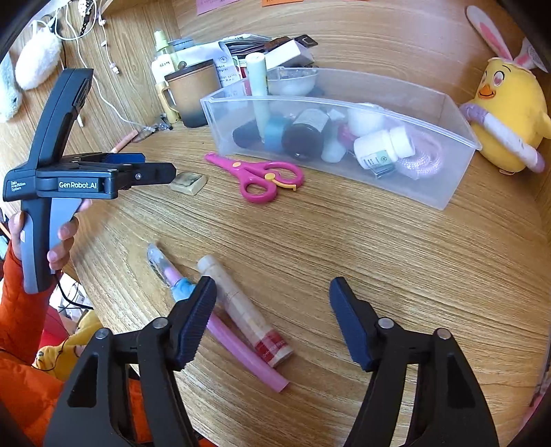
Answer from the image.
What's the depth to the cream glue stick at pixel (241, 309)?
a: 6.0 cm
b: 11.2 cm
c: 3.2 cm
b
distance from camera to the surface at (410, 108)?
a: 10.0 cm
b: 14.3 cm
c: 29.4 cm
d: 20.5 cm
d
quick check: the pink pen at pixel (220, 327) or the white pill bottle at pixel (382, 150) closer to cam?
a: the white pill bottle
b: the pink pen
b
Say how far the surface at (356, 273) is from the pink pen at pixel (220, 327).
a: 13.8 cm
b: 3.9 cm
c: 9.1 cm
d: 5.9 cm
c
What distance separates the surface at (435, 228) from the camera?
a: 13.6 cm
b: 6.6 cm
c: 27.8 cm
a
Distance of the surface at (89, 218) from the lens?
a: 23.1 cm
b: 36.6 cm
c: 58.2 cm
a
